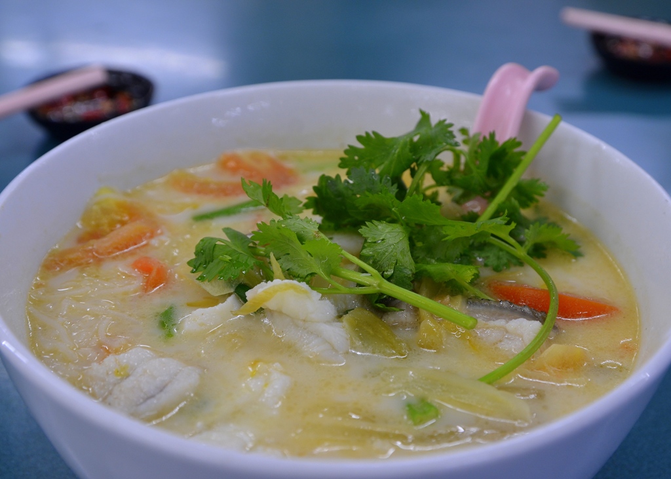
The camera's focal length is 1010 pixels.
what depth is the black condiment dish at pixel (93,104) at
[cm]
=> About 55.7 centimeters.
